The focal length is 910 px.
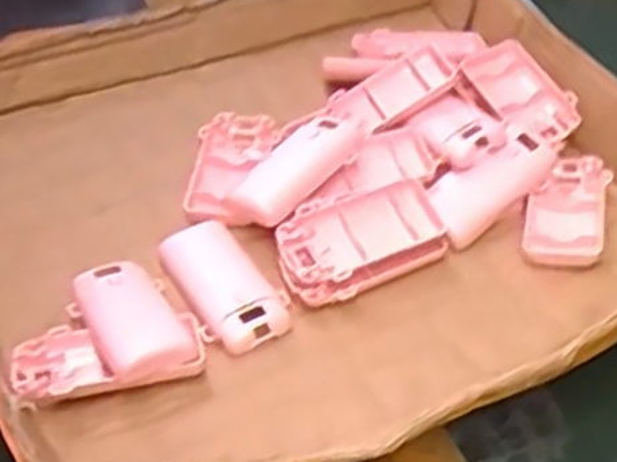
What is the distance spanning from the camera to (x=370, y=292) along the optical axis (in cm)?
51.2

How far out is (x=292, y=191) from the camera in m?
0.548

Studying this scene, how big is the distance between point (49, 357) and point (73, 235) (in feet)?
0.347

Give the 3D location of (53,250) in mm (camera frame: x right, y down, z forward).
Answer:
(-153, 12, 559)

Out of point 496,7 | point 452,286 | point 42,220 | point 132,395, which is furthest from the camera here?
point 496,7

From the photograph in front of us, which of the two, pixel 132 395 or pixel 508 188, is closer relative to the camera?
pixel 132 395

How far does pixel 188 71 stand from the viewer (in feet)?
2.154

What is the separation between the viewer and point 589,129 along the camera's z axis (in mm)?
584

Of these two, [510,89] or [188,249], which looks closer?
[188,249]

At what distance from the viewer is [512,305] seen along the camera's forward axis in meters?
0.499

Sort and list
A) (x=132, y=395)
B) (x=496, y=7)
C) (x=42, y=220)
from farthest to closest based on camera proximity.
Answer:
1. (x=496, y=7)
2. (x=42, y=220)
3. (x=132, y=395)

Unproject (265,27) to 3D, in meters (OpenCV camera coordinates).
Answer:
(-0.031, -0.147, 0.672)

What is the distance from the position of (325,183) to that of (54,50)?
7.87 inches

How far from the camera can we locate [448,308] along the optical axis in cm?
50.0

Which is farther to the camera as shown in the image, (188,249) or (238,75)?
(238,75)

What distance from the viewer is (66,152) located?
2.004 ft

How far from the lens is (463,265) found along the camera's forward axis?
0.528m

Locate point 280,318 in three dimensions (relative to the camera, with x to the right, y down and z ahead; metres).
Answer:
(-0.015, 0.049, 0.501)

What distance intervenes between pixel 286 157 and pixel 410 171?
7.6 centimetres

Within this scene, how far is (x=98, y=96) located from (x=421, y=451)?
0.337 metres

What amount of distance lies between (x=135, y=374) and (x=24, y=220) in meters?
0.170

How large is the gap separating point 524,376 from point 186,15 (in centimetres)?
36.6

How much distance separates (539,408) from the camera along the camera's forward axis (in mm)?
472
